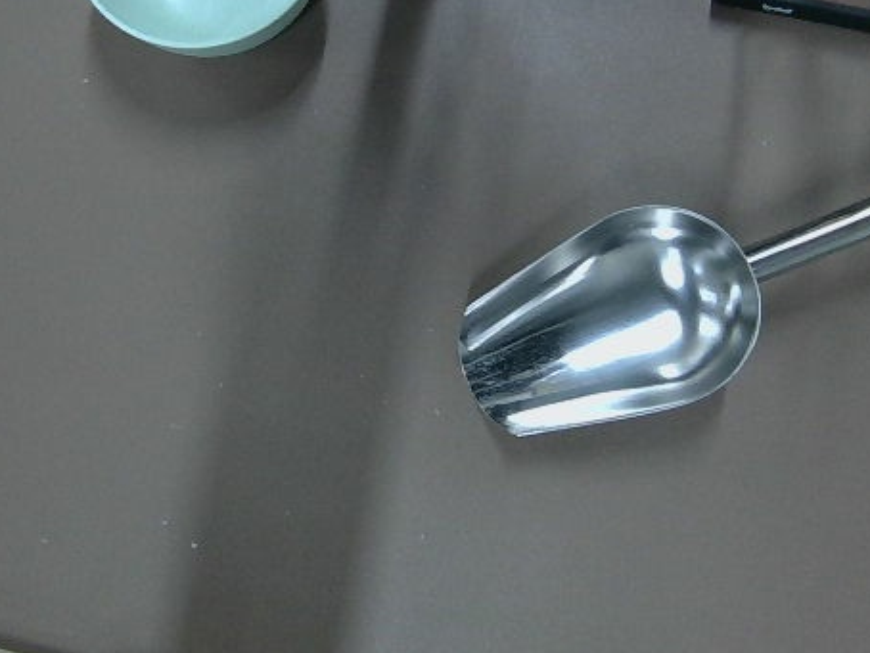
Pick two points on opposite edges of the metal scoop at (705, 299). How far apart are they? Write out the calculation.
True span ≈ 8.4 cm
Endpoints: (687, 210), (724, 384)
Span in pixels = √((724 - 687)² + (384 - 210)²) = 178 px
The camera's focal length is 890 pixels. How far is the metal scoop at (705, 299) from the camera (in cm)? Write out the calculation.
Distance = focal length · true span / span in pixels = 890 · 8.4 / 178 = 42.0 cm
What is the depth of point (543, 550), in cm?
44.9
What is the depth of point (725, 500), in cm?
44.8
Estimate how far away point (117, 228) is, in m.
0.487
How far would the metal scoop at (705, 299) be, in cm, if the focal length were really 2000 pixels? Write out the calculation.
Distance = focal length · true span / span in pixels = 2000 · 8.4 / 178 = 94.4 cm
